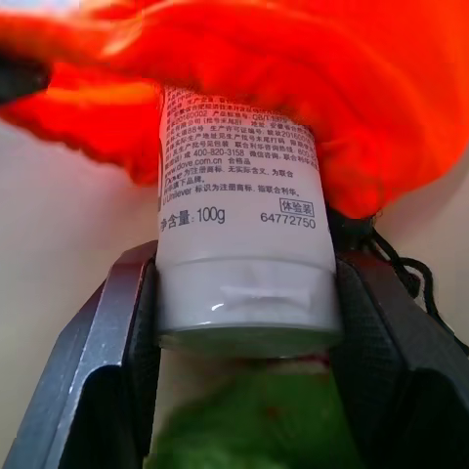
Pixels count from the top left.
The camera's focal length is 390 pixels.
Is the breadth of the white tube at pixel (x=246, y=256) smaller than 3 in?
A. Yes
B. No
A
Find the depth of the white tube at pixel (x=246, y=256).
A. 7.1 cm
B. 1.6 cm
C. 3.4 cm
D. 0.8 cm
A
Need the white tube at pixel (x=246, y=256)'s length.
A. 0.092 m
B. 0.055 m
B
